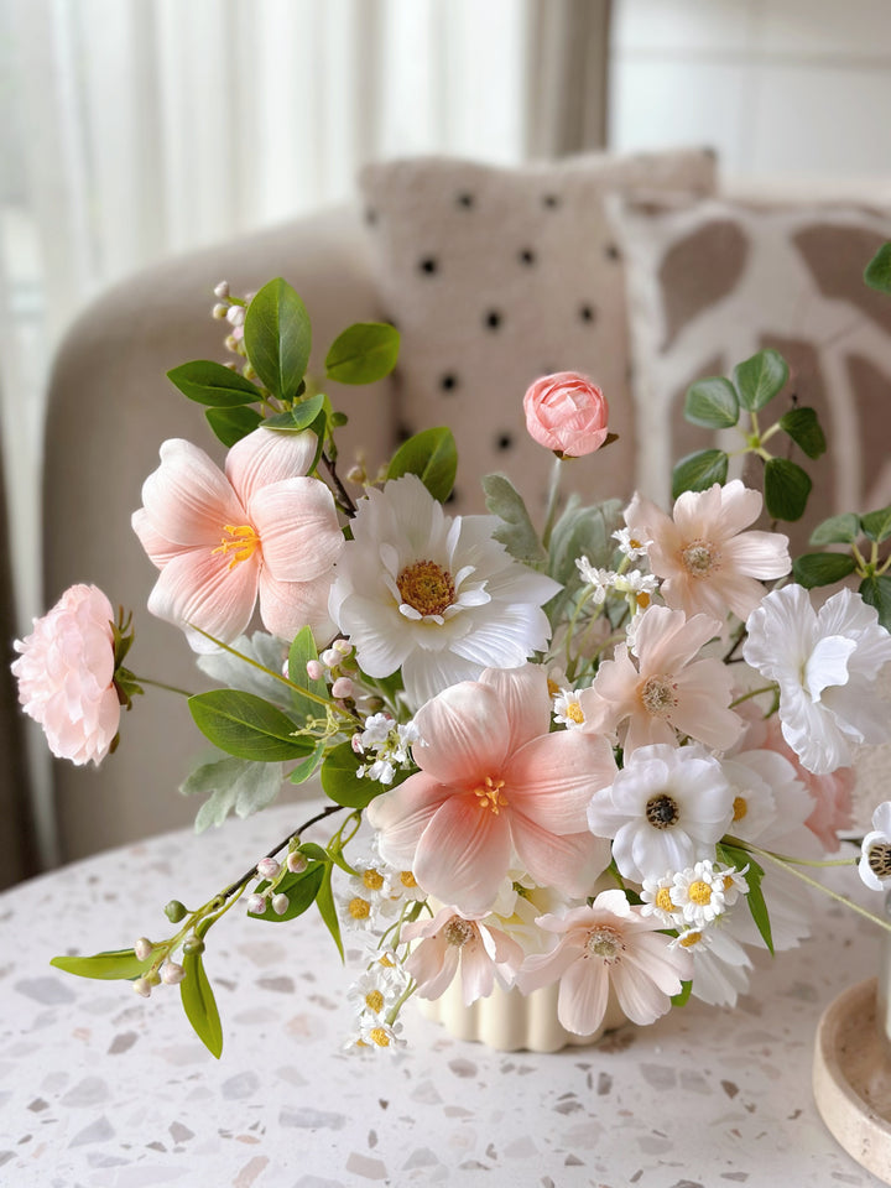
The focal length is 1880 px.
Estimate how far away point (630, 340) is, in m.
1.804
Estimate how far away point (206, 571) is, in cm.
83.7
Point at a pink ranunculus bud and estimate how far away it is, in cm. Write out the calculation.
Position in the image: (72, 676)
Endpoints: (69, 588), (78, 765)
Apparent size = sqrt((78 - 69)**2 + (765 - 588)**2) = 177 px
Physical size ~ 7.8 cm
Distance = focal length * physical size / apparent size = 1880 * 7.8 / 177 = 82.8 cm
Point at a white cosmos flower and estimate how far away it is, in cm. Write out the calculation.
Position in the image: (433, 593)
Endpoints: (352, 529), (525, 657)
Apparent size = sqrt((525 - 352)**2 + (657 - 529)**2) = 215 px
Physical size ~ 9.6 cm
Distance = focal length * physical size / apparent size = 1880 * 9.6 / 215 = 83.9 cm
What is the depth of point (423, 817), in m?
0.824
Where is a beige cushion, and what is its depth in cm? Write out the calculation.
Position in the image: (509, 300)
Endpoints: (477, 510), (519, 168)
Apparent size = sqrt((519 - 477)**2 + (510 - 168)**2) = 345 px
Physical size ~ 32.2 cm
Distance = focal length * physical size / apparent size = 1880 * 32.2 / 345 = 175.5 cm
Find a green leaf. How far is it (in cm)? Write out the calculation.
Position in the image: (279, 338)
Endpoints: (274, 281), (284, 399)
Apparent size = sqrt((284 - 274)**2 + (399 - 281)**2) = 118 px
Physical size ~ 5.3 cm
Distance = focal length * physical size / apparent size = 1880 * 5.3 / 118 = 84.4 cm
